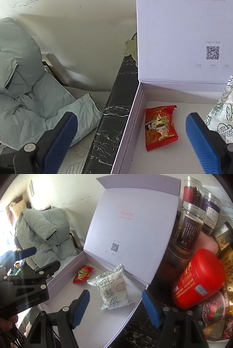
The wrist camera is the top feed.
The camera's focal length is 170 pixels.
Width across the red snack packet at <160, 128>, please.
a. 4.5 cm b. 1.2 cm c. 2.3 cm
a.
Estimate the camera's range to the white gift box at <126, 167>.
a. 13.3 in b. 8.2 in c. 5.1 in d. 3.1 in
b.
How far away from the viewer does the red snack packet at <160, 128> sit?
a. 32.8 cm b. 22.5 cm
b.
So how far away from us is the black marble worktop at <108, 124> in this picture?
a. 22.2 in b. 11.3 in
b.
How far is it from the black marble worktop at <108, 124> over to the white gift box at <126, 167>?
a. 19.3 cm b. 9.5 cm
b.
